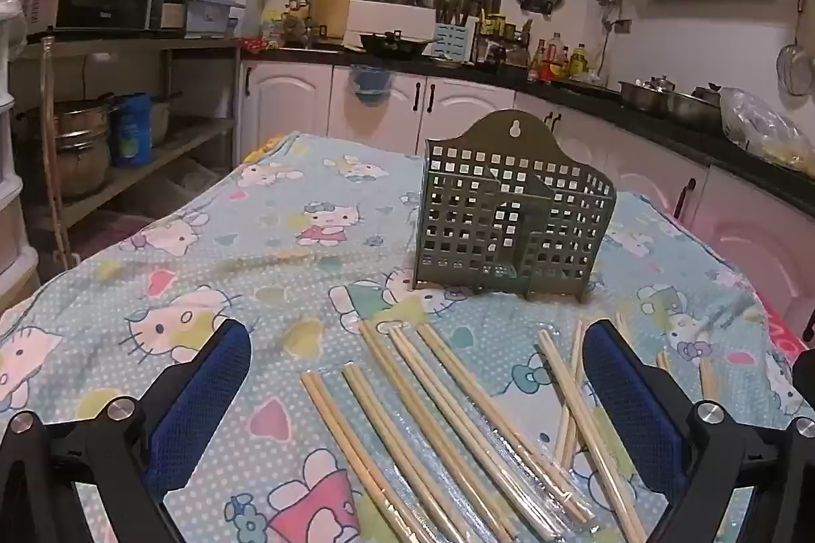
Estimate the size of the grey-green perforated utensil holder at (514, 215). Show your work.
Real size ~ 17.8 cm
Edges: (509, 291), (525, 112)
Apparent size = sqrt((525 - 509)**2 + (291 - 112)**2) = 180 px
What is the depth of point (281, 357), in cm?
25.4
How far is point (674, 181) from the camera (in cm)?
75.3
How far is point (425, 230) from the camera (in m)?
0.354
